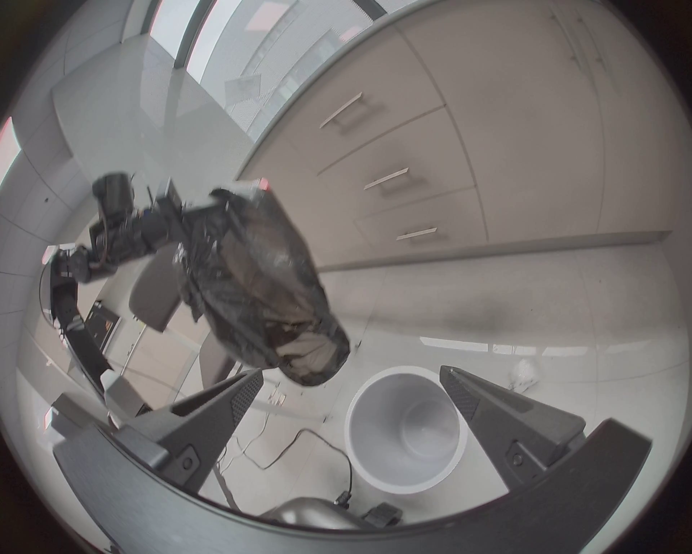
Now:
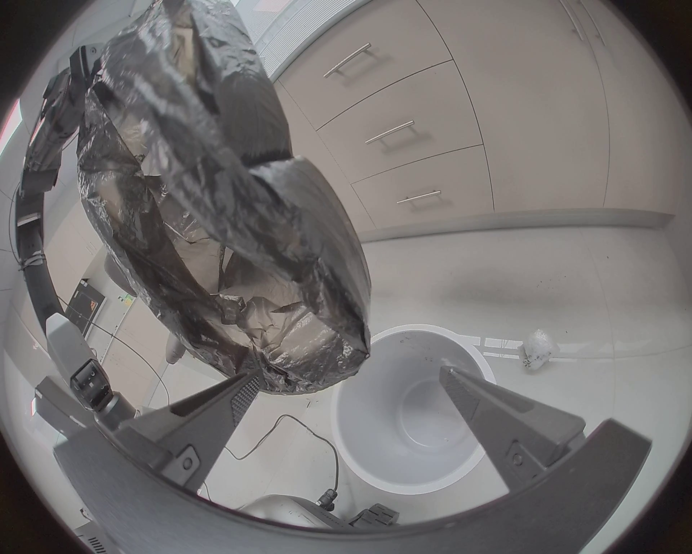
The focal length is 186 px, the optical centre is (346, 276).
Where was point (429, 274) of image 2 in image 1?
[429, 302]
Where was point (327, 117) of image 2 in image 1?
[327, 163]
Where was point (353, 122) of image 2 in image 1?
[351, 168]
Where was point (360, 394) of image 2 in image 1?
[367, 417]
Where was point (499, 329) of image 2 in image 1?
[489, 356]
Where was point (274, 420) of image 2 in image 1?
[294, 434]
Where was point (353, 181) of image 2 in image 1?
[355, 219]
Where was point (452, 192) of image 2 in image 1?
[447, 228]
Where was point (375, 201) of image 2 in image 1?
[376, 235]
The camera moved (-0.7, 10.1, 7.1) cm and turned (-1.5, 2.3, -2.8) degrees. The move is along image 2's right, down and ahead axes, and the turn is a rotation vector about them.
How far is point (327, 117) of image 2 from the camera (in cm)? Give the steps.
In image 1: (327, 163)
Lens distortion: too large to triangulate
Depth ≈ 45.9 cm
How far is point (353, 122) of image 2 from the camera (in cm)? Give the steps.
In image 1: (351, 168)
Lens distortion: too large to triangulate
Depth ≈ 44.8 cm
